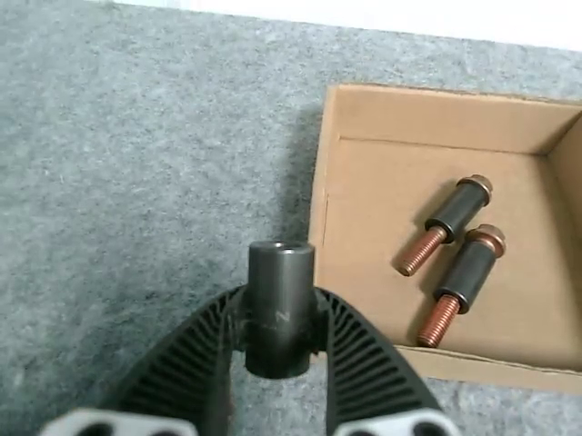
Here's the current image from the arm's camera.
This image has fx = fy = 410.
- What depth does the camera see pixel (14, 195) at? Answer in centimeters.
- 24.5 centimeters.
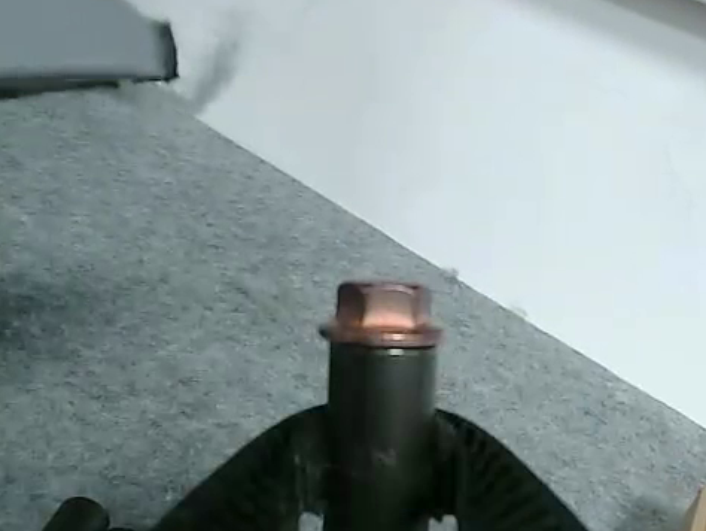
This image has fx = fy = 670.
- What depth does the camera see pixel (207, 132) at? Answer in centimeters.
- 65.6 centimeters.
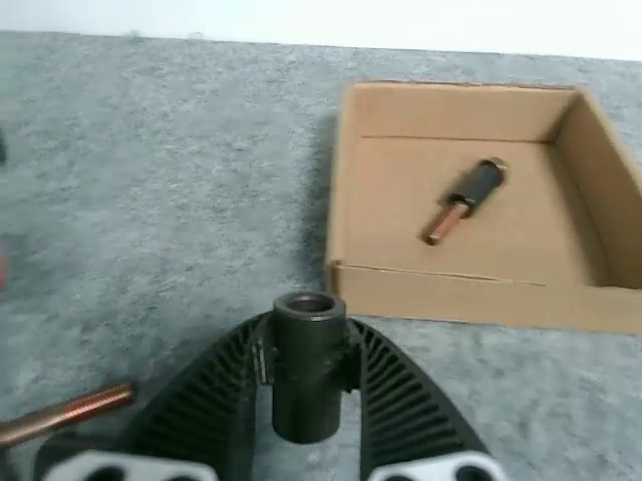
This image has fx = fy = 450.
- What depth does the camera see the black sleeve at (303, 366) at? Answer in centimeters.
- 10.9 centimeters.
